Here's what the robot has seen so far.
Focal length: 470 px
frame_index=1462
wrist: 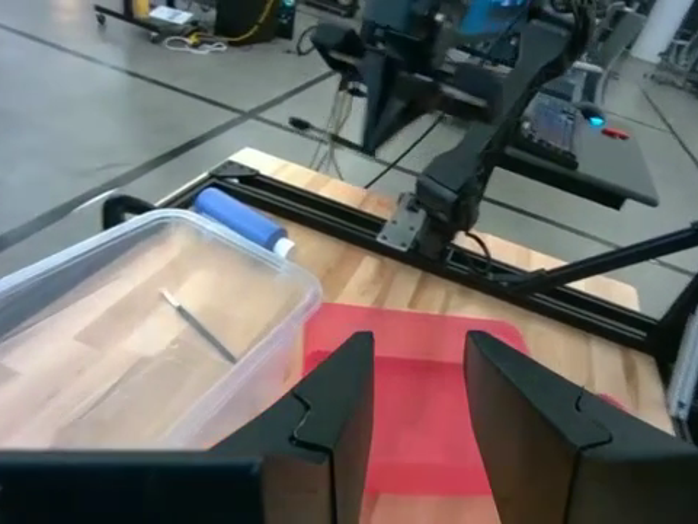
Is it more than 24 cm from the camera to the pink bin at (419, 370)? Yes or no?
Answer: yes
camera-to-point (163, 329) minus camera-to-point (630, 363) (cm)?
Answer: -10.3 cm
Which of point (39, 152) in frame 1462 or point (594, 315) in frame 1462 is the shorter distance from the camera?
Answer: point (594, 315) in frame 1462
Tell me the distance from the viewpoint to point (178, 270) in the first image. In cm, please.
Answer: 60.7 cm
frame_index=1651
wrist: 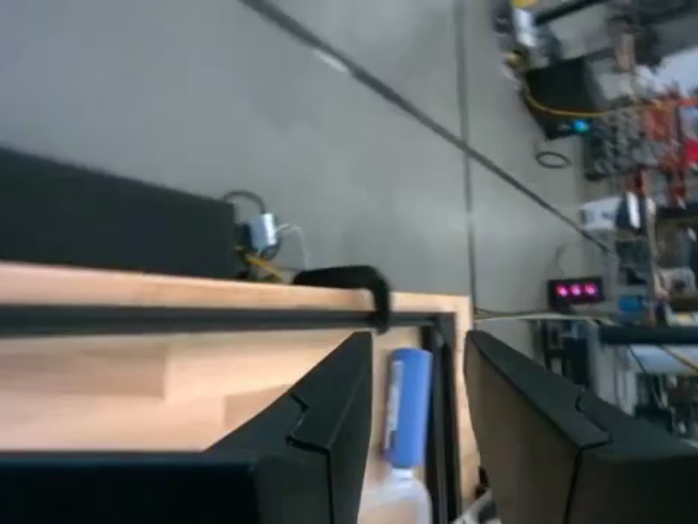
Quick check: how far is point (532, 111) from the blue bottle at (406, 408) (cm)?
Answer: 415.7 cm
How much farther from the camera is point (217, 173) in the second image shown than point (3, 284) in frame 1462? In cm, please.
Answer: 108.3 cm
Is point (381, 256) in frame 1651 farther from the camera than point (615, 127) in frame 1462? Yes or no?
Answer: yes
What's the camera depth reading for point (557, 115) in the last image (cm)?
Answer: 405.8 cm
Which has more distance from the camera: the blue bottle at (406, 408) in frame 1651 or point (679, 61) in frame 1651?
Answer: point (679, 61) in frame 1651
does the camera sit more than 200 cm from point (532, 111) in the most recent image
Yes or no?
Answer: yes
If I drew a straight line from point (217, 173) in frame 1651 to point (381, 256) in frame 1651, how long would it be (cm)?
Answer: 88.8 cm
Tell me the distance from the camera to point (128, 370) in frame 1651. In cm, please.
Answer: 33.6 cm
